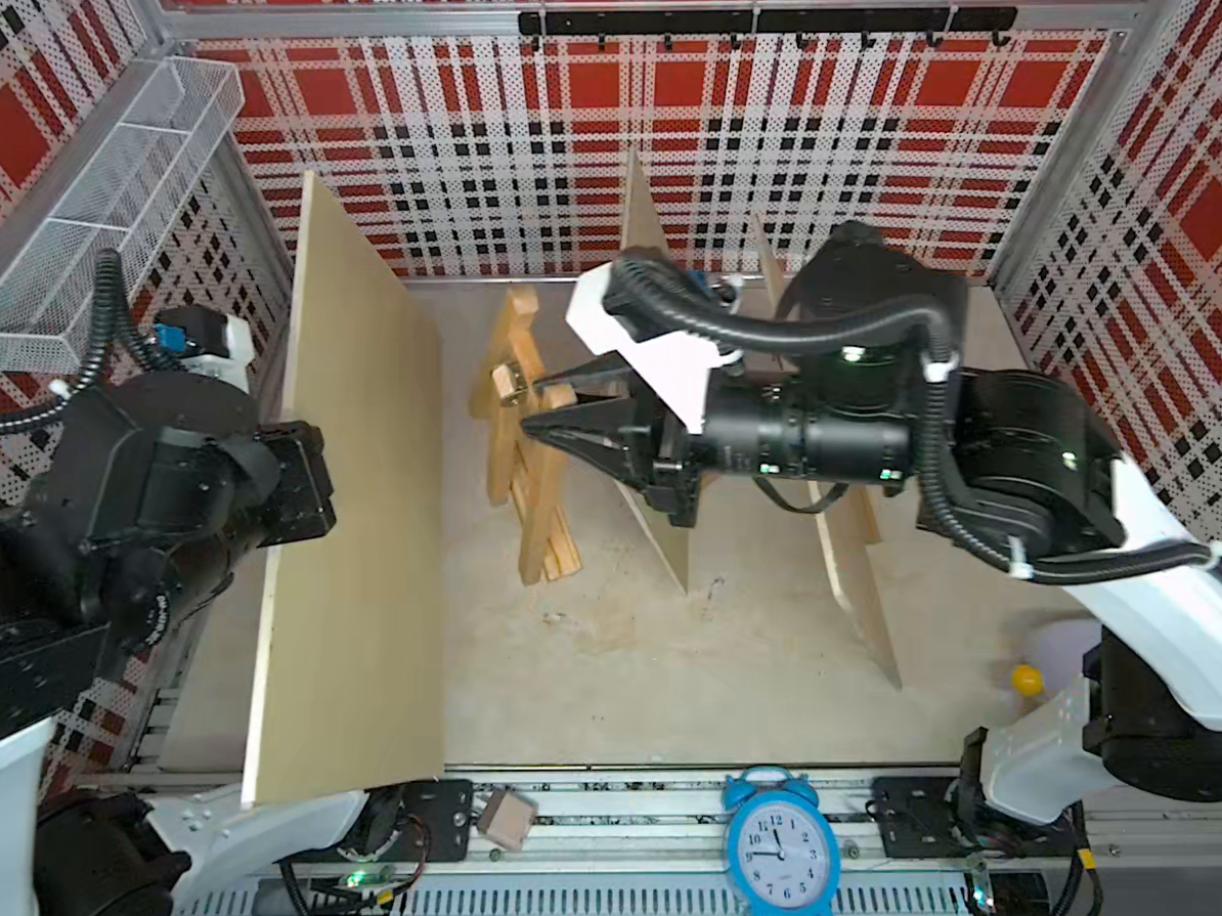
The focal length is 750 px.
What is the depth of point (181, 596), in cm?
34.9
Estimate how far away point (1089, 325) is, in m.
1.052
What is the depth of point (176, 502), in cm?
32.6
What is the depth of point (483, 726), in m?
0.812
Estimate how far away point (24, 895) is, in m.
0.362
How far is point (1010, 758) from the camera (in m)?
0.598
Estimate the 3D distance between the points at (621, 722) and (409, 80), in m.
0.836
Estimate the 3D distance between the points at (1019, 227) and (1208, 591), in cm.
93.1
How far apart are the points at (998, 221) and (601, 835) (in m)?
1.027
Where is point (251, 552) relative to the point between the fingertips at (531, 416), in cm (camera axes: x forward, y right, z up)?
-1.2, -15.8, -7.7
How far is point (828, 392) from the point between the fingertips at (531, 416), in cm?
17.9
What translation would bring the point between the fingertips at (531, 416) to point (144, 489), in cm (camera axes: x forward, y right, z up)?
-12.0, -15.1, -2.1
